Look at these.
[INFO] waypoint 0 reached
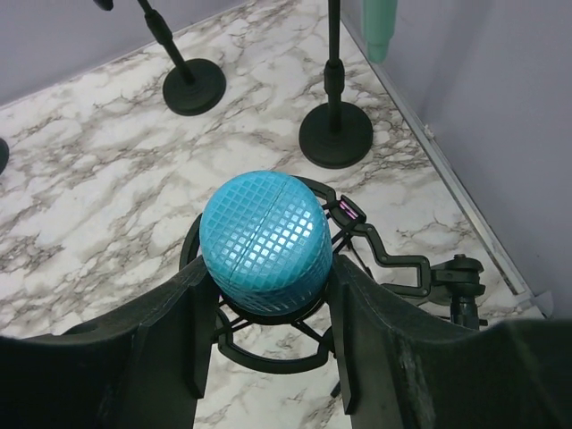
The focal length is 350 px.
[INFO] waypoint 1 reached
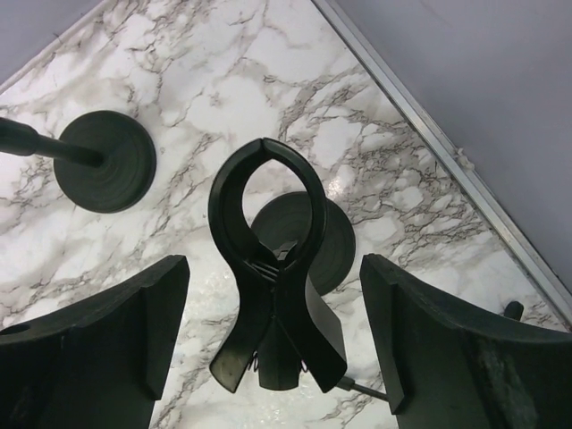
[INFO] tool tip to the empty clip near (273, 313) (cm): 2.3
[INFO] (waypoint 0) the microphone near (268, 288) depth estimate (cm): 10.0
